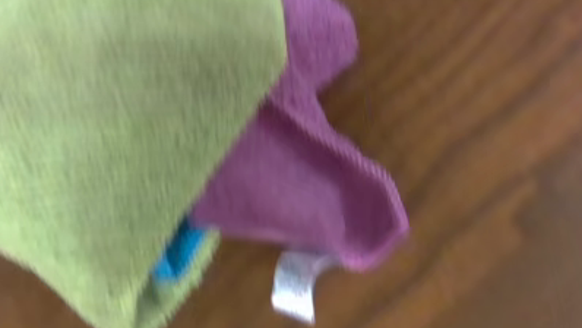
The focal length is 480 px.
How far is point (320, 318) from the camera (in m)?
0.20
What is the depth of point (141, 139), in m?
0.17
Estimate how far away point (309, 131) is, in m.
0.18
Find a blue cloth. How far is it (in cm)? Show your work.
Pixel: (179, 254)
Opposite edges: (162, 281), (195, 227)
Size in pixels = √((195 - 162)² + (281 - 227)²) = 63 px
Physical size ≈ 2.5 cm
Depth = focal length × physical size / size in pixels = 480 × 2.5 / 63 = 19.0 cm
